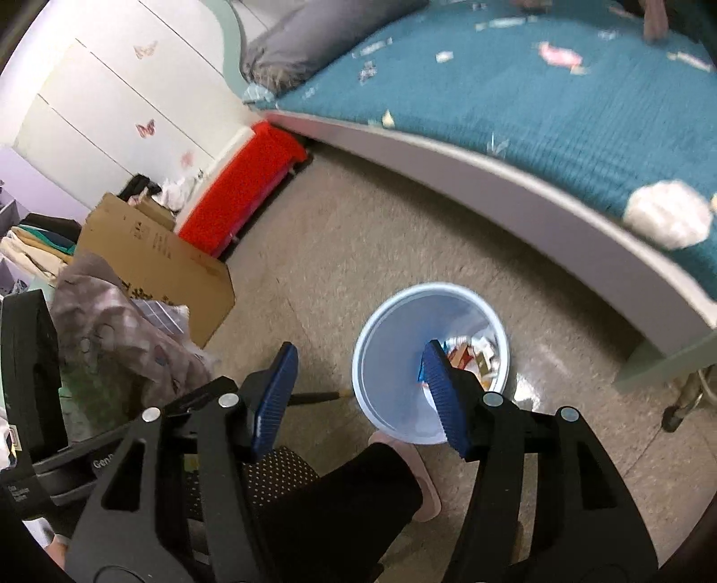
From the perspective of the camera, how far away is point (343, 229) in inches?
40.16

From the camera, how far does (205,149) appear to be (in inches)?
53.03

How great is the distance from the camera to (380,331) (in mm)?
474

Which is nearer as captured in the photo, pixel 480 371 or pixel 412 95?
pixel 412 95

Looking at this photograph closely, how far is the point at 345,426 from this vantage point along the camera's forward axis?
2.216 feet

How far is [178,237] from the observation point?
47.07 inches

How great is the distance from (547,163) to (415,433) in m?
0.400

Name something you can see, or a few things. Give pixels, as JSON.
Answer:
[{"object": "crumpled tissue", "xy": [665, 219]}]

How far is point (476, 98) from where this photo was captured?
12.22 inches

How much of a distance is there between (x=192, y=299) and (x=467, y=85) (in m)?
1.290

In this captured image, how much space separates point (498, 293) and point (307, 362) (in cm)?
60.2

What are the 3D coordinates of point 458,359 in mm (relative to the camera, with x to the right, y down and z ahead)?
(208, 177, 544)

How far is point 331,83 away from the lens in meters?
0.704

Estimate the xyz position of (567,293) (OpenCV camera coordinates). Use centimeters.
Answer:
(47.4, 3.8, 50.4)

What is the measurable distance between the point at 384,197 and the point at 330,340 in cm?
53.6

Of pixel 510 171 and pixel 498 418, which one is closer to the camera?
pixel 498 418

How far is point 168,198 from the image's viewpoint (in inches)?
47.26

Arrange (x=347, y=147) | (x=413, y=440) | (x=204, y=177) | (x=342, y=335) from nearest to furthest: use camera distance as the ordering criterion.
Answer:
(x=413, y=440), (x=347, y=147), (x=342, y=335), (x=204, y=177)
